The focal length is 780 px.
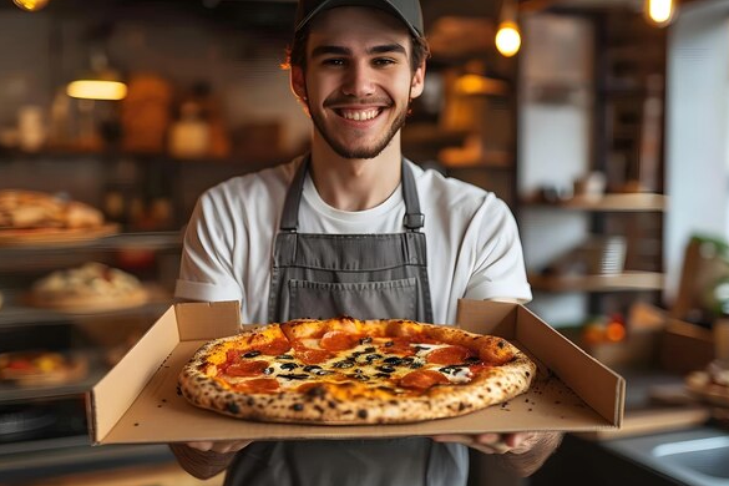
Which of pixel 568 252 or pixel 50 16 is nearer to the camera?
pixel 50 16

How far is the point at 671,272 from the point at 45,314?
4.39 m

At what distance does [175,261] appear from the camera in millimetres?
4748

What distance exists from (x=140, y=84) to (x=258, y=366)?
411 centimetres

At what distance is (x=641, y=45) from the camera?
6.01 metres

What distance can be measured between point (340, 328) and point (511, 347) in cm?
46

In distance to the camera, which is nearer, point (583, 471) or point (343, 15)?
point (343, 15)

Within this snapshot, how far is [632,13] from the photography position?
6.07m

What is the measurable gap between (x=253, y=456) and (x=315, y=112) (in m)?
0.90

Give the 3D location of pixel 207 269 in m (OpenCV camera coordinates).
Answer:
(-0.43, 0.07, 2.16)

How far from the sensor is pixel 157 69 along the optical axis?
5.65m

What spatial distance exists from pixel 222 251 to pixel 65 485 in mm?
2321

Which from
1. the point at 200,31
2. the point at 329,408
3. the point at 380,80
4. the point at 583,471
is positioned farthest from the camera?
the point at 200,31

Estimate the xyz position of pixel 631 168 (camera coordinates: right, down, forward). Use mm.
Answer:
(2107, -586, 6159)

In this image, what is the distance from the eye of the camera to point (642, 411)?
3.60m

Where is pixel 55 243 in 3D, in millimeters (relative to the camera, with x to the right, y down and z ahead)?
(-1467, 3, 3704)

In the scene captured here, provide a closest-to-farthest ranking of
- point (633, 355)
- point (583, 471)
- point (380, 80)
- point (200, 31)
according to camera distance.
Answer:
1. point (380, 80)
2. point (583, 471)
3. point (633, 355)
4. point (200, 31)

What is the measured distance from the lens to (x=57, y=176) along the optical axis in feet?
17.5

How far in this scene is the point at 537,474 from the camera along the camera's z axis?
13.4 feet

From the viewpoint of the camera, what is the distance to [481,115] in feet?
19.7

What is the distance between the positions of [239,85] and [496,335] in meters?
4.31

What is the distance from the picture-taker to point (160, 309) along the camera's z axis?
163 inches

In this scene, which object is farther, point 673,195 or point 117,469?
point 673,195
